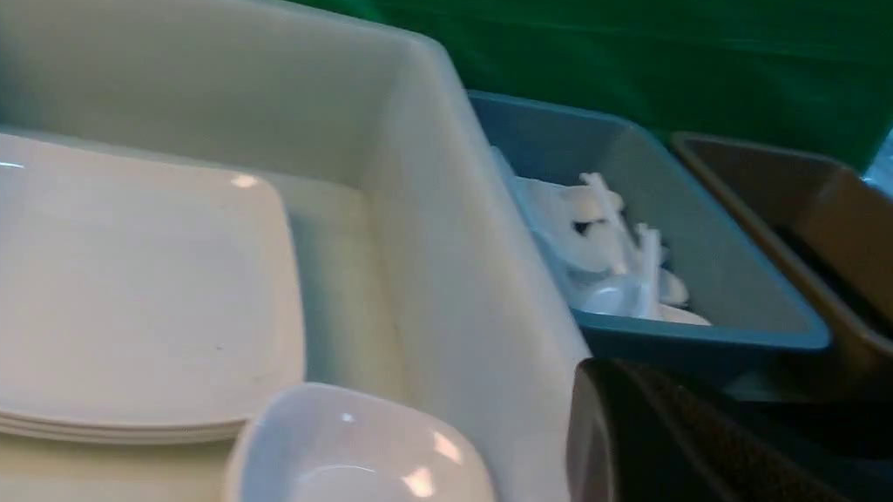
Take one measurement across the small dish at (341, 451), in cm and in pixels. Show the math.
Actual span ≈ 12.1 cm
Edge pixels: (235, 447), (472, 447)
Apparent span = 472 - 235 = 237 px
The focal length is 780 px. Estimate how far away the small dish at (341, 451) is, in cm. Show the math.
Depth = focal length · actual span / apparent span = 780 · 12.1 / 237 = 39.8 cm
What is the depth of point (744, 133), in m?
0.795
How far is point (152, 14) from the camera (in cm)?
57.0
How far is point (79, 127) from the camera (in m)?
0.617
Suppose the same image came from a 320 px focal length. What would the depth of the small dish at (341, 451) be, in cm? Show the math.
Depth = focal length · actual span / apparent span = 320 · 12.1 / 237 = 16.3 cm
